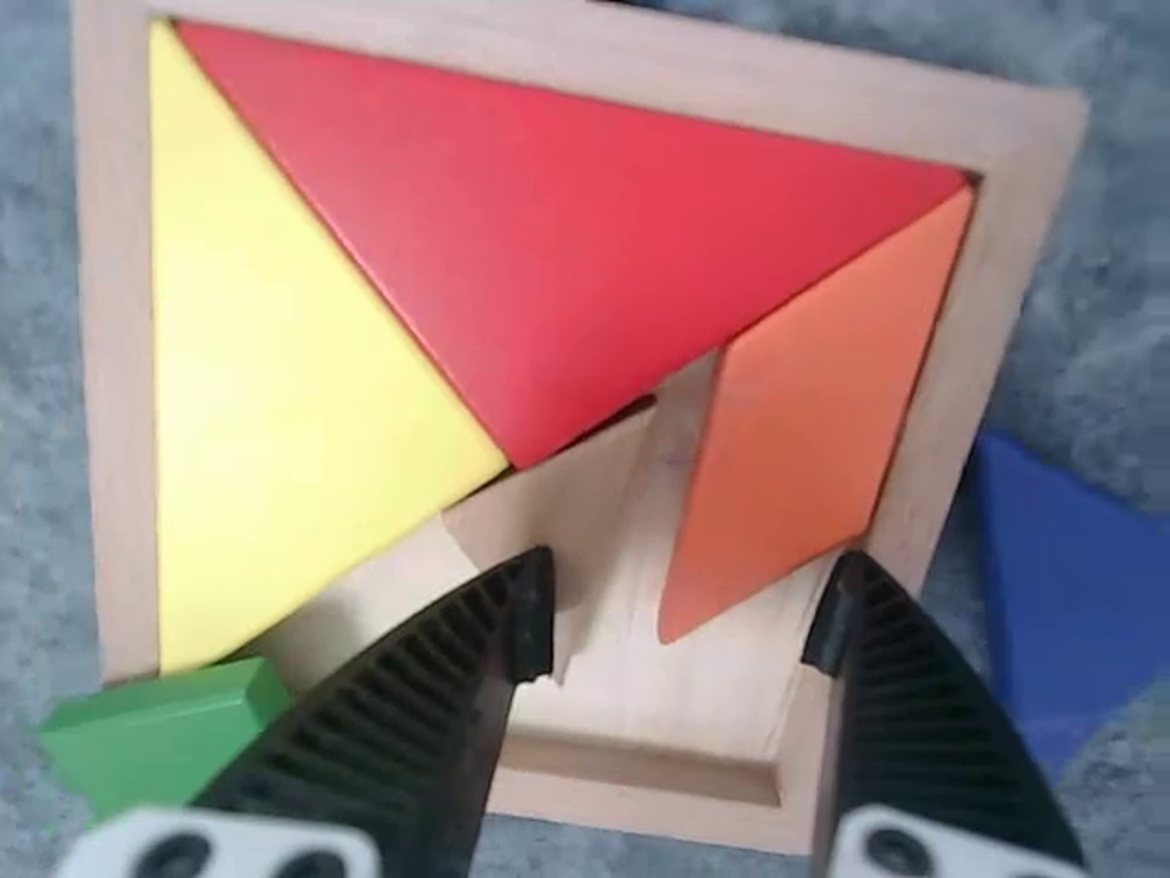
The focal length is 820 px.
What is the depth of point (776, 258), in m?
0.11
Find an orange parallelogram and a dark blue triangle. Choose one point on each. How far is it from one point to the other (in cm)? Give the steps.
Orange parallelogram: at (805, 412), depth ≈ 11.9 cm
Dark blue triangle: at (1070, 586), depth ≈ 12.6 cm
Difference across the image ≈ 4.9 cm
Depth difference = 12.6 - 11.9 = 0.7 cm
Total distance = sqrt(difference across the image^2 + depth difference^2) = sqrt(4.9^2 + 0.7^2) = 4.9 cm
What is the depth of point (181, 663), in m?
0.14
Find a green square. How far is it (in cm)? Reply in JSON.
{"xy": [156, 730], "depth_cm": 12.8}
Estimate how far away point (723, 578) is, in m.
0.13
